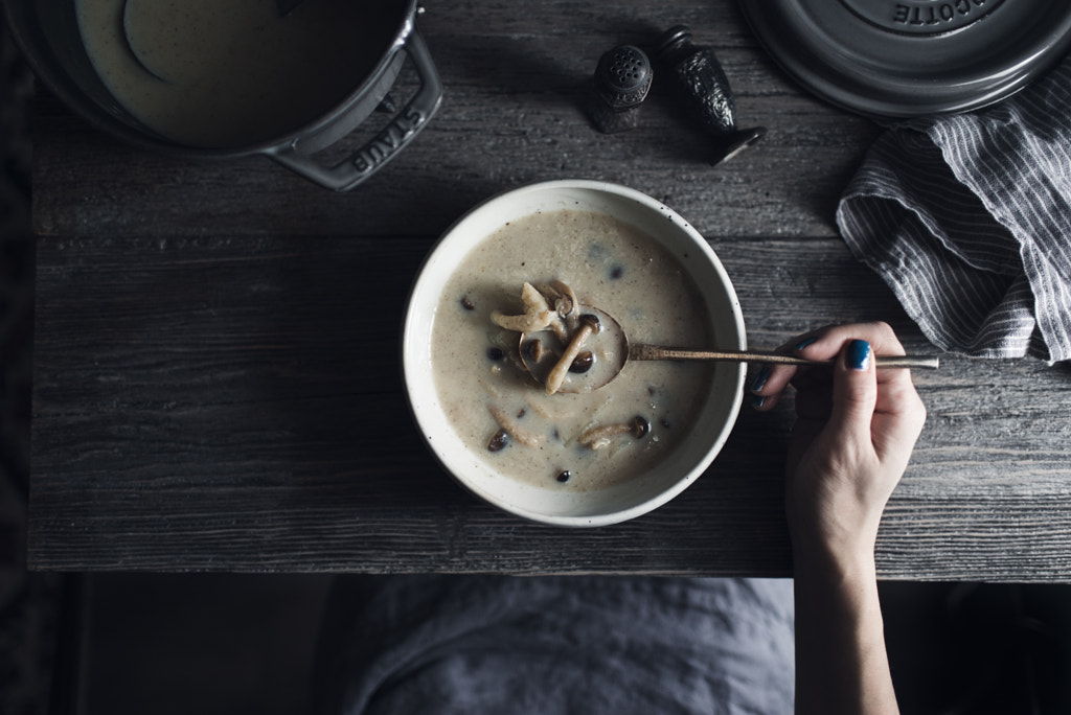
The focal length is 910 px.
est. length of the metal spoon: 20.6 cm
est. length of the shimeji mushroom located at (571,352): 4.4 cm
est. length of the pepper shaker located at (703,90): 7.2 cm
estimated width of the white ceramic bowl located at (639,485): 17.0 cm
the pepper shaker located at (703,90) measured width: 2.4 cm
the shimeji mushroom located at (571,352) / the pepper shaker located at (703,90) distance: 15.0 cm
